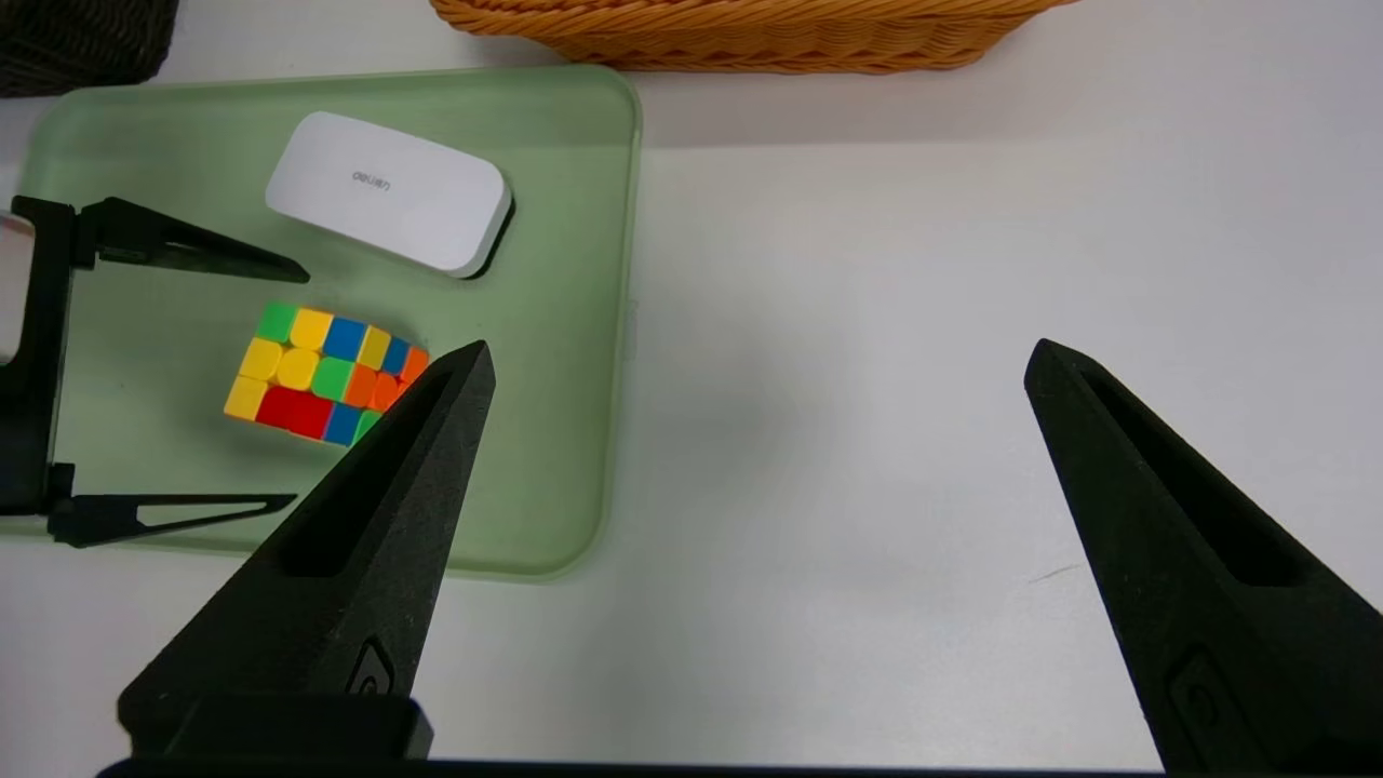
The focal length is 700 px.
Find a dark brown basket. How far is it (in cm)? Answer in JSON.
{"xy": [75, 42], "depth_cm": 38.7}
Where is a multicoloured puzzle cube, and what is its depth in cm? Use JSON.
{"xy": [323, 374], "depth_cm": 30.6}
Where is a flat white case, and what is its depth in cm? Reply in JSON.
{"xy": [388, 193], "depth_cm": 35.0}
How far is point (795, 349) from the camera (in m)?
0.336
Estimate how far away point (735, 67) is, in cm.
36.7
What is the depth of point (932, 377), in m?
0.324
